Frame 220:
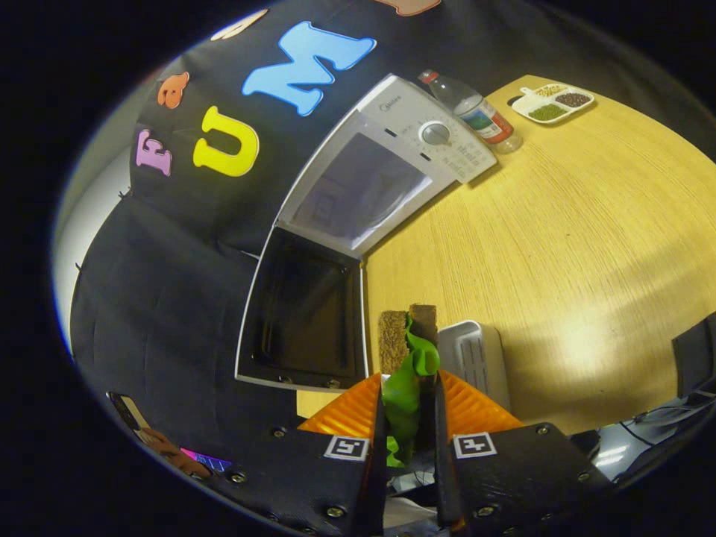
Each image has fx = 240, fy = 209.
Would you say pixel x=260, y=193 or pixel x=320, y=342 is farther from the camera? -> pixel x=260, y=193
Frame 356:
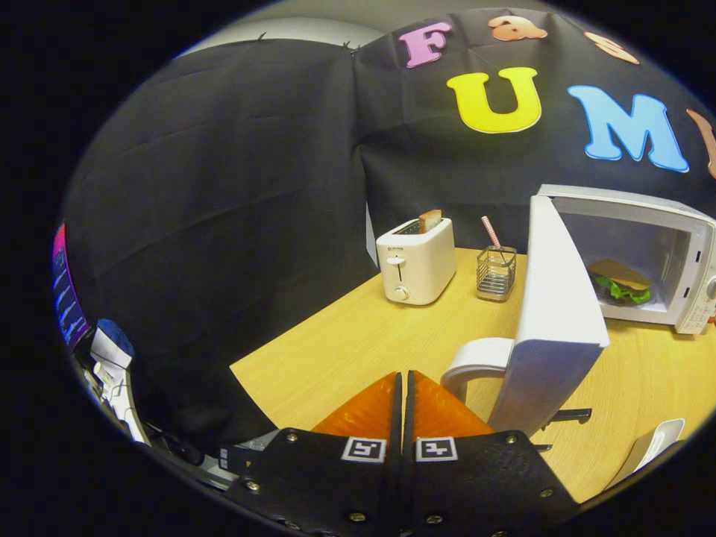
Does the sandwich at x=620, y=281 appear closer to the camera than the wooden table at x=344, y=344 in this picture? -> yes
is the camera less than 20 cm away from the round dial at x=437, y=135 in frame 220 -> no
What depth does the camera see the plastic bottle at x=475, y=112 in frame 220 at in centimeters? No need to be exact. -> 26
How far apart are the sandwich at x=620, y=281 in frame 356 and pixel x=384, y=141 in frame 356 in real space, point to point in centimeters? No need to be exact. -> 90
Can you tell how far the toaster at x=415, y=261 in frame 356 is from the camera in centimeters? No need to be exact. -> 44
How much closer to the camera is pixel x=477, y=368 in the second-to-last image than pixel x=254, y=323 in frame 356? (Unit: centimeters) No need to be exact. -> 52
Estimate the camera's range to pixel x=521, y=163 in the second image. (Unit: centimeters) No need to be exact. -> 52
